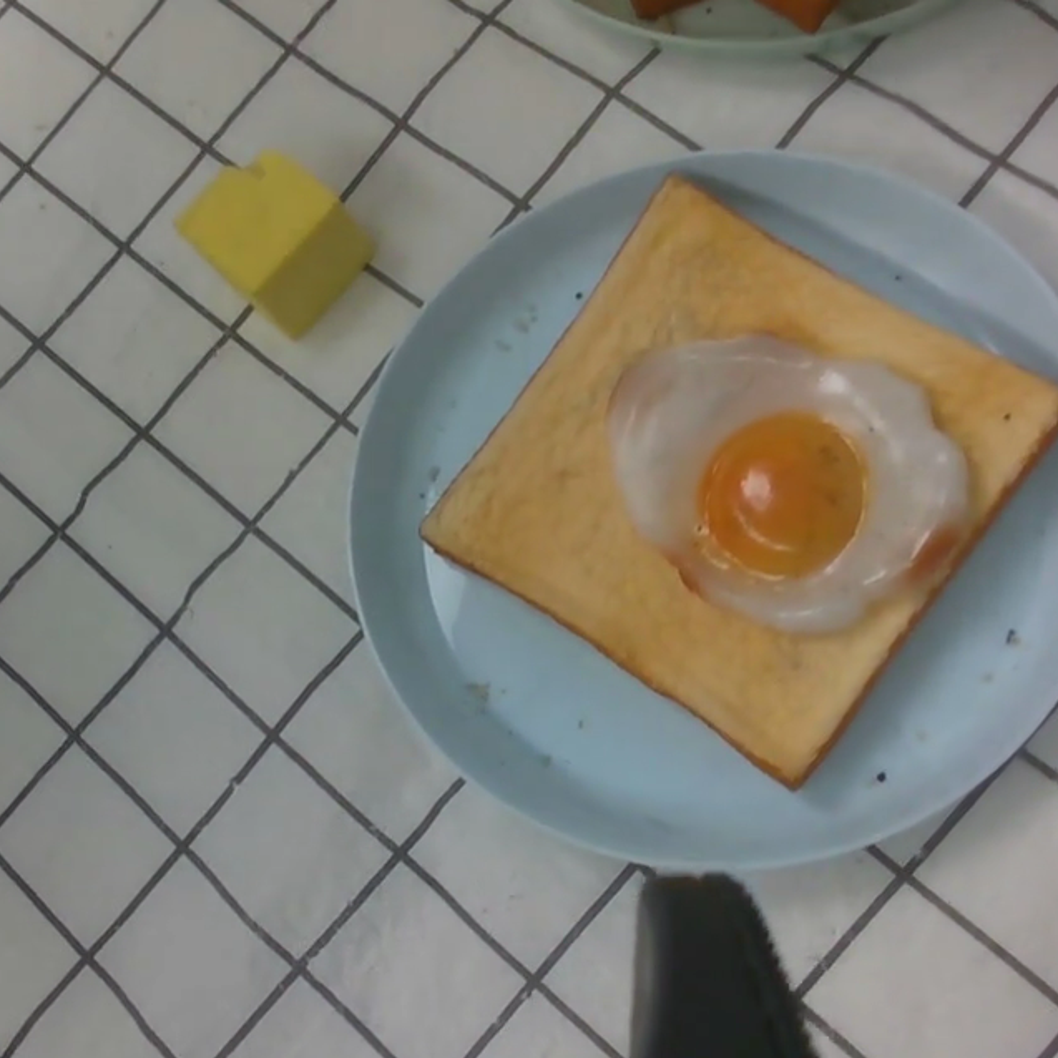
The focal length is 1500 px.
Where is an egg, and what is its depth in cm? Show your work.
Pixel: (791, 470)
Edges: (612, 440), (961, 531)
Size in the image = √((961 - 612)² + (531 - 440)²) = 361 px
Actual size ≈ 8.6 cm
Distance = focal length × actual size / size in the image = 1500 × 8.6 / 361 = 35.7 cm
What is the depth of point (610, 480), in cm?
38.6
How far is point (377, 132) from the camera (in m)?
0.452
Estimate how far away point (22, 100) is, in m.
0.494
